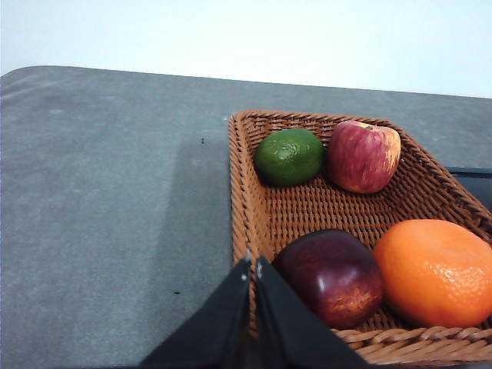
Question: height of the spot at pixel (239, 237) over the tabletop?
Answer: Measured up from the tabletop, the spot at pixel (239, 237) is at 6.1 centimeters.

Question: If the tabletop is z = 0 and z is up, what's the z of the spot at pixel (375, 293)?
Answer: The spot at pixel (375, 293) is 5.6 centimeters above the tabletop.

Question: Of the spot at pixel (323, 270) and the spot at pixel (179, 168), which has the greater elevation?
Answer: Of the spot at pixel (323, 270) and the spot at pixel (179, 168), the spot at pixel (323, 270) is higher.

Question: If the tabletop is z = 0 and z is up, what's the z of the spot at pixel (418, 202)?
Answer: Measured up from the tabletop, the spot at pixel (418, 202) is at 3.4 centimeters.

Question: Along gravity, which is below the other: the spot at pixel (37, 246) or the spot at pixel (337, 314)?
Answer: Of the spot at pixel (37, 246) and the spot at pixel (337, 314), the spot at pixel (37, 246) is lower.

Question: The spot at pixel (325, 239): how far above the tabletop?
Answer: The spot at pixel (325, 239) is 7.1 centimeters above the tabletop.

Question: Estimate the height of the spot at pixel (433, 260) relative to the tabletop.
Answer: Relative to the tabletop, the height of the spot at pixel (433, 260) is 6.9 centimeters.

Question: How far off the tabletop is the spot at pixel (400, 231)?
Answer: The spot at pixel (400, 231) is 6.5 centimeters above the tabletop.

